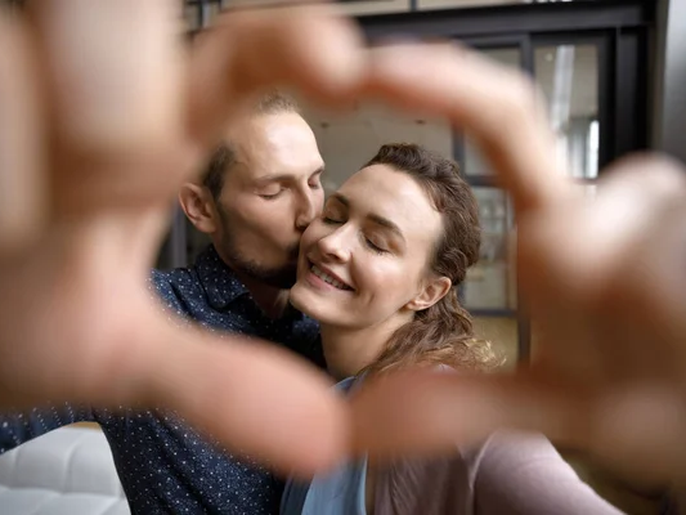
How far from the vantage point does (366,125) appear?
10.5ft

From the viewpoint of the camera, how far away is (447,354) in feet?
1.86

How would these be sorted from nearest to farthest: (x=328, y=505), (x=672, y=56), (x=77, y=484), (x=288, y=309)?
(x=328, y=505), (x=288, y=309), (x=77, y=484), (x=672, y=56)

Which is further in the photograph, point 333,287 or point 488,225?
point 488,225

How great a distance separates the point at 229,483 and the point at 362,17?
176 cm

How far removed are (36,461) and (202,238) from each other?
142 cm

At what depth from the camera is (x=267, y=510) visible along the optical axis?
62 cm

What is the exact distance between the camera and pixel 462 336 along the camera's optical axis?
65cm

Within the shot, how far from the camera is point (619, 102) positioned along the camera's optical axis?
75.4 inches

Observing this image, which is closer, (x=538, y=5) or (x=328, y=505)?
(x=328, y=505)

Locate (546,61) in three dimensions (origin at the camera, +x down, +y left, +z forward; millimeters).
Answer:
(-770, -797, 2270)

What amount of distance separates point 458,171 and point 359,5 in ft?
5.29

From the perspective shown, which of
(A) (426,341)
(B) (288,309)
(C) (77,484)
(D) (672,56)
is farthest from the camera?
(D) (672,56)

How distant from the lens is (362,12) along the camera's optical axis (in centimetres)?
205

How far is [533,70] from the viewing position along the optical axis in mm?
1984

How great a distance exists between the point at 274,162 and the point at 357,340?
0.23m

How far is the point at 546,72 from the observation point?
2399 millimetres

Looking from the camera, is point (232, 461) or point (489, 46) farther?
point (489, 46)

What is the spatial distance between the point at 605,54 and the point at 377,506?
1877mm

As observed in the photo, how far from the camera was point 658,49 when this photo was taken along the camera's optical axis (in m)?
1.82

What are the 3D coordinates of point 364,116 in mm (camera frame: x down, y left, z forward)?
(-683, -106, 2801)

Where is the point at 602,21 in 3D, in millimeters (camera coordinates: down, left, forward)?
(-771, -849, 1892)

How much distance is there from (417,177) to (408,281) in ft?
0.39
